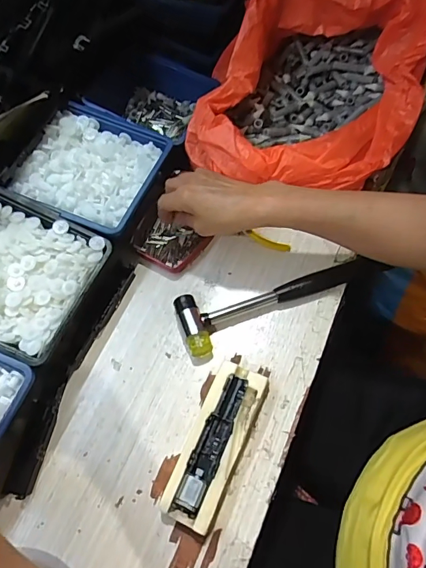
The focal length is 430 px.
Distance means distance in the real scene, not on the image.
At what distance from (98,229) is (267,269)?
18.3cm

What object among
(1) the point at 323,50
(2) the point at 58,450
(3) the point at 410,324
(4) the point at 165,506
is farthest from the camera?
(3) the point at 410,324

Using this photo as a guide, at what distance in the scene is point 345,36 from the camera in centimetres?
51.6

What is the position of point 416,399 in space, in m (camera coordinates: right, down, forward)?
(0.231, 0.131, 0.510)

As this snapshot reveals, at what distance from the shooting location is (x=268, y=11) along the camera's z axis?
45.8cm

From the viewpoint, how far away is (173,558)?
0.357 meters

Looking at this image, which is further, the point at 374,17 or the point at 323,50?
the point at 323,50

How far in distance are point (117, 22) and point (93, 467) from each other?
0.492 metres

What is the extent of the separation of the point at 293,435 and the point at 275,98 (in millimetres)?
381

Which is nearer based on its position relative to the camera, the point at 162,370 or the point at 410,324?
the point at 162,370

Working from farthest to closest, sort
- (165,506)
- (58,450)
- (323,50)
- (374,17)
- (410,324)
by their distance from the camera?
(410,324) → (323,50) → (374,17) → (58,450) → (165,506)

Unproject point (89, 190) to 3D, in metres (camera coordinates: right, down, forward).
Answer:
(-0.136, -0.103, 0.463)

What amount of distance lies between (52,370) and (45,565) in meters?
0.167

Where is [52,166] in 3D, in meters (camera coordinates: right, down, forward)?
(-0.178, -0.130, 0.466)

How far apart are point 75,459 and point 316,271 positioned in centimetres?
30.0

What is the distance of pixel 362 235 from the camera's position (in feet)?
1.320

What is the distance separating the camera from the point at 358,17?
47.2 centimetres

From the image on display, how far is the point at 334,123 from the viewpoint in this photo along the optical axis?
0.524m

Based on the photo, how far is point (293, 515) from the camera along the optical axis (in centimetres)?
53.3

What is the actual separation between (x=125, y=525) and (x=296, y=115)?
471mm

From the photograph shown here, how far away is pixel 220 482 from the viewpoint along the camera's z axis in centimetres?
36.3

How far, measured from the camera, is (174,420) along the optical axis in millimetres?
405
